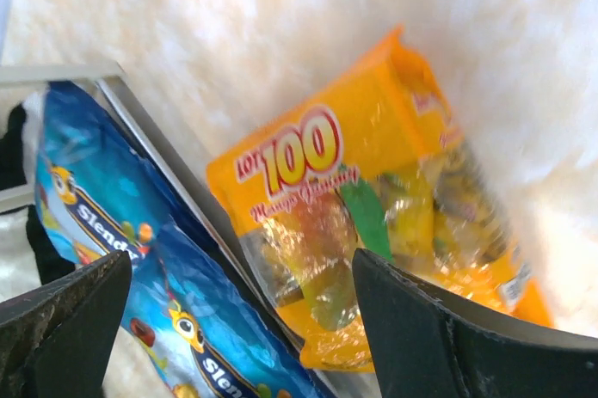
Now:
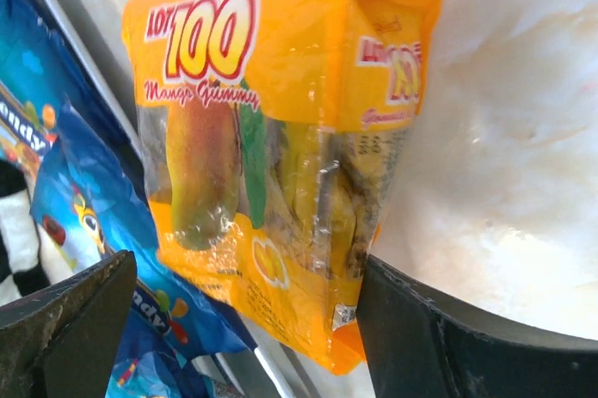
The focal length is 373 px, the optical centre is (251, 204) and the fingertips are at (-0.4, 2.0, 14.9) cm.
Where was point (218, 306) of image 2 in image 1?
[324, 395]
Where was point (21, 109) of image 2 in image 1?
[119, 228]
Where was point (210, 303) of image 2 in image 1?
[316, 392]
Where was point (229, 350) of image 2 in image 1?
out of view
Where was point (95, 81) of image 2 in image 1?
[187, 203]
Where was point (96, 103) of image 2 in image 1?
[185, 216]
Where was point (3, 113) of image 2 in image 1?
[97, 231]
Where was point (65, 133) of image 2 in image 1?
[167, 249]
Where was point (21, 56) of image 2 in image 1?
[118, 182]
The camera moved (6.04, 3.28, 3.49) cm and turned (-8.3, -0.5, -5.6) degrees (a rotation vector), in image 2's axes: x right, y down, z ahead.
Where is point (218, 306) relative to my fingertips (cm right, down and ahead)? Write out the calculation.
In image 1: (324, 395)
Lens distortion: small
Corrected for the turn = (324, 395) rotated by (8.3, 0.5, 5.6) degrees = (307, 337)
Shift in x = 307 − 218 = 89 px
Pixels from centre = 307 − 251 = 56 px
Depth = (focal length × move right − pixels from centre × move ahead) ÷ shift = (373 × 6.04 − 56 × 3.49) ÷ 89 = (2252.92 − 195.44) ÷ 89 = 2057.48 ÷ 89 = 23.1 cm
Right of the camera = (x − centre x) × depth ÷ focal length = (218 − 251) × 23.1 ÷ 373 = -2.0 cm
Down from the camera = (y − centre y) × depth ÷ focal length = (306 − 204) × 23.1 ÷ 373 = 6.3 cm
Offset = (right, down, depth) − fingertips = (-2.0, 6.3, 23.1) − (-0.4, 2.0, 14.9) = (-1.6, 4.3, 8.2) cm
If I closed now, would that point be between the fingertips? no
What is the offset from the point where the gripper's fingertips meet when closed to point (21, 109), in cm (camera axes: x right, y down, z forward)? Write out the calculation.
In image 1: (119, 228)
Lens distortion: small
Corrected for the turn = (119, 228) rotated by (8.3, 0.5, 5.6) degrees = (123, 161)
Shift in x = 123 − 21 = 102 px
Pixels from centre = 123 − 251 = -128 px
Depth = (focal length × move right − pixels from centre × move ahead) ÷ shift = (373 × 6.04 − (-128) × 3.49) ÷ 102 = (2252.92 − (-446.72)) ÷ 102 = 2699.64 ÷ 102 = 26.5 cm
Right of the camera ≈ -16.5 cm
Down from the camera ≈ -6.8 cm
Offset = (right, down, depth) − fingertips = (-16.5, -6.8, 26.5) − (-0.4, 2.0, 14.9) = (-16.1, -8.8, 11.6) cm
If I closed now, would that point be between the fingertips? no
